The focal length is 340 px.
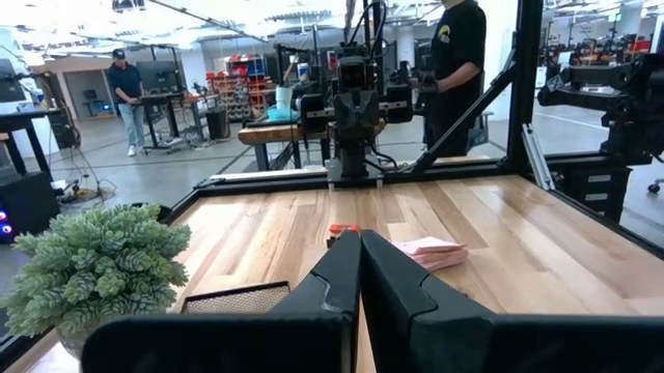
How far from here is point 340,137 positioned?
730mm

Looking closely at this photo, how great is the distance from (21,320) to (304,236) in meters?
0.35

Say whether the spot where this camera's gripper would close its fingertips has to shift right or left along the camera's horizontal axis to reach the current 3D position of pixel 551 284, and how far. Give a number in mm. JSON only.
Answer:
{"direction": "right", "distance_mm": 237}

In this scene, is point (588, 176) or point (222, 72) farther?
point (222, 72)

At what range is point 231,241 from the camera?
554mm

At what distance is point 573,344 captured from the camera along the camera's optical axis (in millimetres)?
35

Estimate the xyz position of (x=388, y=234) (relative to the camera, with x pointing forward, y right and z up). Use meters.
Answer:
(0.530, 0.086, -0.071)

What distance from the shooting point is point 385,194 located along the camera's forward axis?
2.291ft

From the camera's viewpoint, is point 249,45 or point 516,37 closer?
point 516,37

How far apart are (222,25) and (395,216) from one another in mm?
4624

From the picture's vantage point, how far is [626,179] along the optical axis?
28.05 inches

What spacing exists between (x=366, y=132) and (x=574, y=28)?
4184mm

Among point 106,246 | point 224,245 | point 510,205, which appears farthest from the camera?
point 510,205

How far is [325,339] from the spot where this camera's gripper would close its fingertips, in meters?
0.08

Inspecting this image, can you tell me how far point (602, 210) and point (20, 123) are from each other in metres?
4.25

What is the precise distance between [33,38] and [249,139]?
4206mm

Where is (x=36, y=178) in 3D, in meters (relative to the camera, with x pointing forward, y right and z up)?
(2.934, -2.624, 0.094)

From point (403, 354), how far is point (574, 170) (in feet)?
2.72

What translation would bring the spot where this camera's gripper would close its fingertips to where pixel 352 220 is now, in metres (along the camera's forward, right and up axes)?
(0.485, 0.022, -0.035)

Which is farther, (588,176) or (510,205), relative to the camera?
(588,176)

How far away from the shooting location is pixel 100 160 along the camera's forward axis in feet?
14.89

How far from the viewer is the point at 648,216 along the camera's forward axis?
217.0 centimetres

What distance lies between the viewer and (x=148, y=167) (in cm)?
419.9

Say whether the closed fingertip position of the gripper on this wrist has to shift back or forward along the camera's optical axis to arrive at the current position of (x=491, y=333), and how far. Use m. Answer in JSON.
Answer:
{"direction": "back", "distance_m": 0.074}

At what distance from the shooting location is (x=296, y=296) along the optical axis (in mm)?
64

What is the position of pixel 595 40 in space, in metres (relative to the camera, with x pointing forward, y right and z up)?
(3.478, 2.732, 1.557)

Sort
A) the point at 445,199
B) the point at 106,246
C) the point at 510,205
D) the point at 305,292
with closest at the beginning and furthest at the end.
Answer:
the point at 305,292 → the point at 106,246 → the point at 510,205 → the point at 445,199
